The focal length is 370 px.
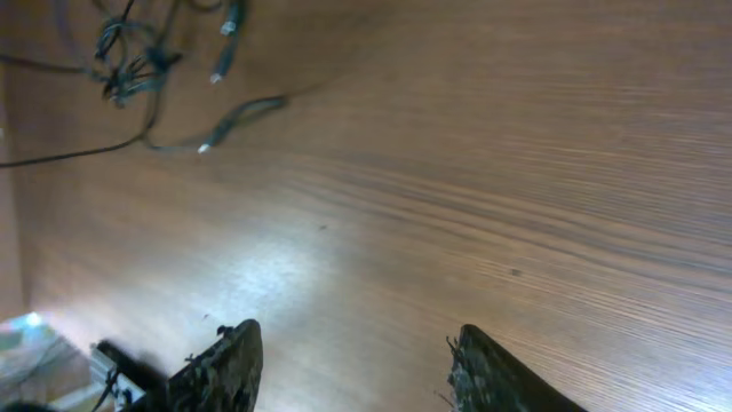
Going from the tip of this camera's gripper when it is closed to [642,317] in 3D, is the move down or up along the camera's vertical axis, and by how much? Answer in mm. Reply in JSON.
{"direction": "down", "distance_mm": 34}

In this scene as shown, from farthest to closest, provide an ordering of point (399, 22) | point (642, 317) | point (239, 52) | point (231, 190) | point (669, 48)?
point (231, 190), point (239, 52), point (399, 22), point (642, 317), point (669, 48)

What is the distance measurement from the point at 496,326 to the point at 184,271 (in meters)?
0.385

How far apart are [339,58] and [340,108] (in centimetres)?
4.1

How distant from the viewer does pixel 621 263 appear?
226 millimetres

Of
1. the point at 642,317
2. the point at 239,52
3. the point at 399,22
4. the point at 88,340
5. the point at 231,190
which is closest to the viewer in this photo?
the point at 642,317

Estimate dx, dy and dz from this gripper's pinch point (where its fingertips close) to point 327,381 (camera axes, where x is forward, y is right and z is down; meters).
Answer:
(0.272, -0.035, 0.140)

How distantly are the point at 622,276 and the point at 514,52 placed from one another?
15.8 cm

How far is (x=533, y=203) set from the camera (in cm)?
24.9

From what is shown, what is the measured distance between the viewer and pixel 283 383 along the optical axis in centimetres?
40.2

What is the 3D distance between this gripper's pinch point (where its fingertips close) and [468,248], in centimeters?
19.7

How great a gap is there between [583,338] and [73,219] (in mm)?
756

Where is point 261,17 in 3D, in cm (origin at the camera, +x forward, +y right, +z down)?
(35.6, -9.8, -18.0)

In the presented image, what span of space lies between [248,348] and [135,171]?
521 mm

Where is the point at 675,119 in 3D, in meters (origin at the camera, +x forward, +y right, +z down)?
(0.205, 0.174, -0.048)

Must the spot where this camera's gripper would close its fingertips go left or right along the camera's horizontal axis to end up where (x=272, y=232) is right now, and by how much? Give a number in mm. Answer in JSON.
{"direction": "left", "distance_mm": 92}

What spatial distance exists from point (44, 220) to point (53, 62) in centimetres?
30.1

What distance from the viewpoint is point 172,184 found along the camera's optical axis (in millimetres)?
467

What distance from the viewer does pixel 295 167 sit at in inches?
13.99

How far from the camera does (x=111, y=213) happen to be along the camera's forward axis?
56.0 centimetres

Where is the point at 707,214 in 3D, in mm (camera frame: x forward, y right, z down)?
(202, 190, 5)

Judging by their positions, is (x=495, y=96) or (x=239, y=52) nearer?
(x=495, y=96)

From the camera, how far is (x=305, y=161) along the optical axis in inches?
13.68

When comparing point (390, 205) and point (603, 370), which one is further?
point (390, 205)

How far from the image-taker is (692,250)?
0.681 ft

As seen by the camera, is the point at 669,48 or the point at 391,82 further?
the point at 391,82

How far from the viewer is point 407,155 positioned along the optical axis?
0.293 m
